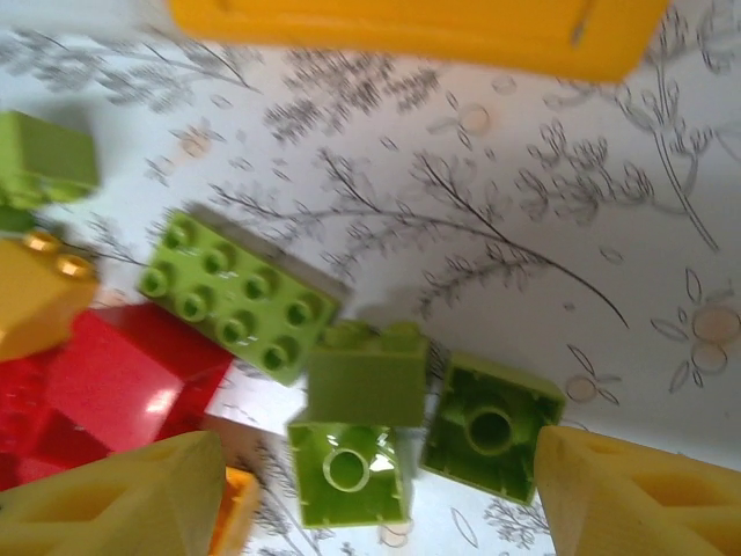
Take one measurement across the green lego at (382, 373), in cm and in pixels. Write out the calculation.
Physical span ≈ 3.0 cm
Edges: (308, 372), (425, 374)
Span in pixels = √((425 - 308)² + (374 - 372)²) = 117 px
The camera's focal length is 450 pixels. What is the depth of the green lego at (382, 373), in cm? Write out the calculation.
Distance from the camera = focal length · physical span / span in pixels = 450 · 3.0 / 117 = 11.5 cm
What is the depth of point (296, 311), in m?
0.14
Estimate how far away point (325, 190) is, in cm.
15.0
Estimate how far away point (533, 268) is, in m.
0.14
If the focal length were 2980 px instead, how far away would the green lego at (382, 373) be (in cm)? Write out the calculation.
Distance from the camera = focal length · physical span / span in pixels = 2980 · 3.0 / 117 = 76.4 cm
